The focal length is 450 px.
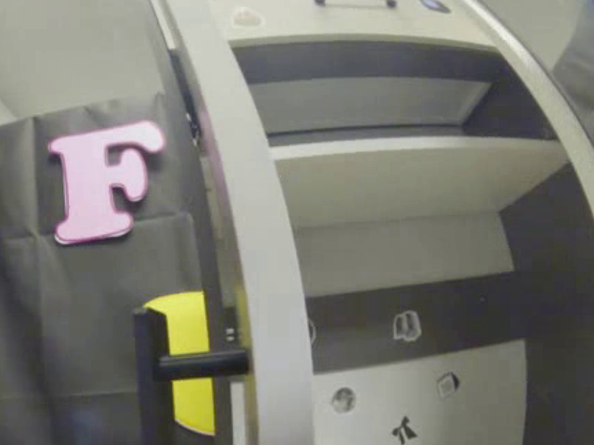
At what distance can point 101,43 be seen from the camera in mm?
2314

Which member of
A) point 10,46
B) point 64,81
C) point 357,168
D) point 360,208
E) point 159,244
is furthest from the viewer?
point 64,81

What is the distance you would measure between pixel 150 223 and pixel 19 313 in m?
0.386

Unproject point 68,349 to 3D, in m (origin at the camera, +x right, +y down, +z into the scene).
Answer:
(-0.476, 0.306, 0.803)

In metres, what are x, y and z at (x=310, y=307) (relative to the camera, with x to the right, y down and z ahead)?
(0.024, 0.145, 0.681)

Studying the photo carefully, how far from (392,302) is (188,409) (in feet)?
1.402

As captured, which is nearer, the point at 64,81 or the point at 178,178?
the point at 178,178

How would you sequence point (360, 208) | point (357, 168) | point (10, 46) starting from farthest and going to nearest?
point (10, 46) > point (360, 208) > point (357, 168)

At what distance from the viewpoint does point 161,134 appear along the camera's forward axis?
42.73 inches

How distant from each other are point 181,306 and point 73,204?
16.20 inches

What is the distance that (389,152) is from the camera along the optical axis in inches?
19.24

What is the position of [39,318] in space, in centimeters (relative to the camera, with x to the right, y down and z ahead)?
(-55.6, 23.6, 81.6)

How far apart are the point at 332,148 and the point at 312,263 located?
0.280m

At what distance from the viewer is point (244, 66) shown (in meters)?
0.541

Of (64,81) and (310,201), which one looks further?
(64,81)

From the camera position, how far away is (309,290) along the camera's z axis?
0.689 meters

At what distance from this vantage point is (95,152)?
3.412 feet

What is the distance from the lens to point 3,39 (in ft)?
6.484

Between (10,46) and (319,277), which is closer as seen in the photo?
(319,277)

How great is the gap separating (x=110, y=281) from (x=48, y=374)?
0.274 m

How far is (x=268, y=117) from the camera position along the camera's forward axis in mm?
681

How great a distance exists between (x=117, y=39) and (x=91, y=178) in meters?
1.803

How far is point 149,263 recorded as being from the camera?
92.8cm
